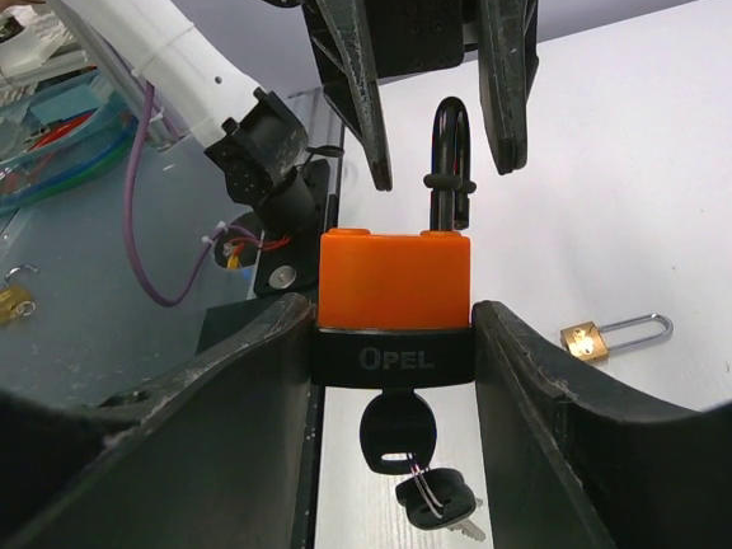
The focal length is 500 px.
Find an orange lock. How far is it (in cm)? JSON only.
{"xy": [383, 281], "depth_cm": 13.1}
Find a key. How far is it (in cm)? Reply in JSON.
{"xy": [436, 497], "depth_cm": 13.8}
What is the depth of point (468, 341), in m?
0.131
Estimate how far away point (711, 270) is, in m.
0.394
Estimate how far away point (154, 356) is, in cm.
49.6
